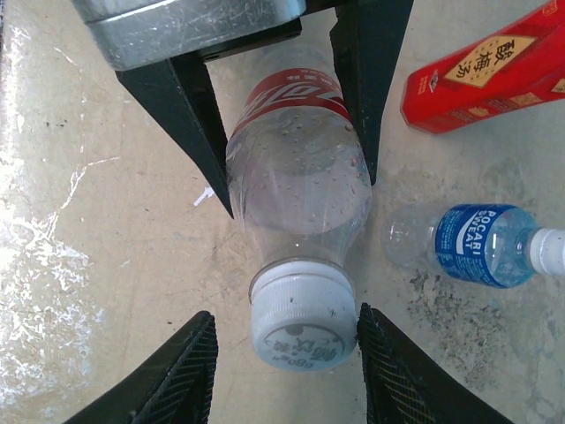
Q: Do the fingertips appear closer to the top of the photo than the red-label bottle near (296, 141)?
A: No.
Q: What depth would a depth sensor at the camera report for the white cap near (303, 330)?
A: 92 millimetres.
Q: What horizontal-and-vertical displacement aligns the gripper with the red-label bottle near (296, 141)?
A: 3 millimetres right; 36 millimetres up.
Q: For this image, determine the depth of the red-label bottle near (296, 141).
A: 130 millimetres.
